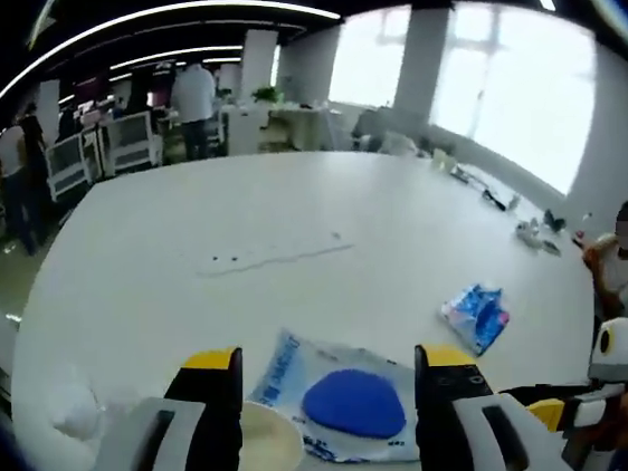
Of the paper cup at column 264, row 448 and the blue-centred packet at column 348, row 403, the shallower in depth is the paper cup.
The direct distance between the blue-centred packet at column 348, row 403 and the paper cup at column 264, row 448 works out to 0.113 meters.
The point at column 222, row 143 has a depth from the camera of 2.562 meters.
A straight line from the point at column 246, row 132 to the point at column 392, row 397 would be 2.946 meters long.
